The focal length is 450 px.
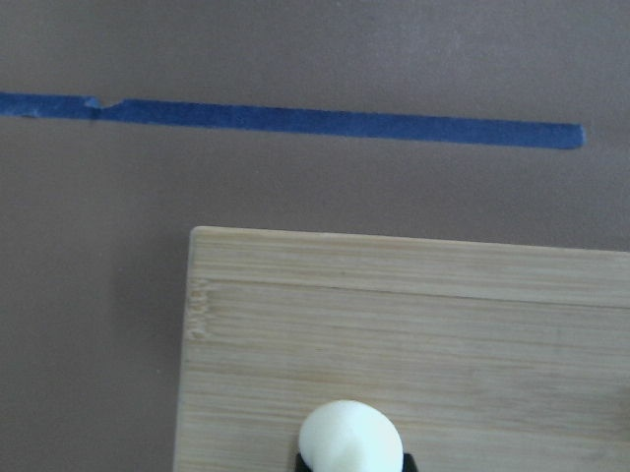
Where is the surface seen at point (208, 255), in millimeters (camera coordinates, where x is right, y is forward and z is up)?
(-40, 170, -8)

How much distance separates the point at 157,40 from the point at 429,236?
138 mm

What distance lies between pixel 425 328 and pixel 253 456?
0.078 meters

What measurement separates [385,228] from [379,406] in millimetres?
67

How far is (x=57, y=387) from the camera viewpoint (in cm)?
18.9

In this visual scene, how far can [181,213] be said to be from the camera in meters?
0.187

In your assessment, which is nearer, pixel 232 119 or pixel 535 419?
pixel 535 419

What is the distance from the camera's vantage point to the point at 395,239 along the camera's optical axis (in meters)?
0.167

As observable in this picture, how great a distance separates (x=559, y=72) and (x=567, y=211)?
55 mm

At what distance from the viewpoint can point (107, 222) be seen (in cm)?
18.9

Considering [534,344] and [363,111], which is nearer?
[534,344]

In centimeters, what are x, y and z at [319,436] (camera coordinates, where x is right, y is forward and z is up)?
(0.1, 14.7, -6.5)

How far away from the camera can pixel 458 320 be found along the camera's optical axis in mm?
164

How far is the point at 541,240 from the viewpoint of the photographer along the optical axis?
0.178 meters

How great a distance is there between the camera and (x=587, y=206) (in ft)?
0.582

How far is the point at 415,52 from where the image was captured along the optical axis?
18.3cm

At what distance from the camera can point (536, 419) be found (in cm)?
16.0

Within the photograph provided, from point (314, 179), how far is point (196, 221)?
5.1 centimetres

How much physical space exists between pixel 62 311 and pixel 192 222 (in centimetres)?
6.6

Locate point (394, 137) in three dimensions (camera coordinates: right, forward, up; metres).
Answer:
(0.031, 0.183, 0.039)

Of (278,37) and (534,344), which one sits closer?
(534,344)
